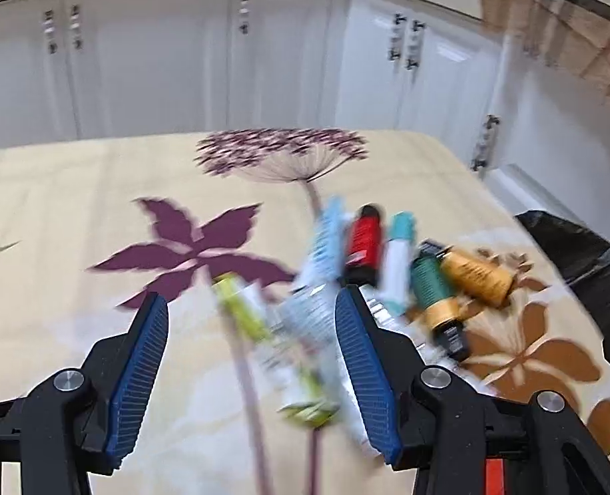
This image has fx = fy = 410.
<question>Say the depth of pixel (x=431, y=226). I need it in millimetres.</question>
<answer>317 mm.</answer>
<question>Say the depth of pixel (x=354, y=243). I need it in millimetres.</question>
<answer>265 mm.</answer>
<question>Say the depth of pixel (x=243, y=171). I need it in millimetres.</question>
<answer>350 mm.</answer>
<question>Say the depth of pixel (x=8, y=34). I need it in millimetres.</question>
<answer>715 mm.</answer>
<question>Say the depth of pixel (x=343, y=99). I need it in millimetres.</question>
<answer>1205 mm.</answer>
<question>Say the depth of pixel (x=60, y=361). I need it in millimetres.</question>
<answer>190 mm.</answer>
<question>distance camera pixel (x=212, y=398)
I need it in millimetres.</question>
<answer>194 mm.</answer>
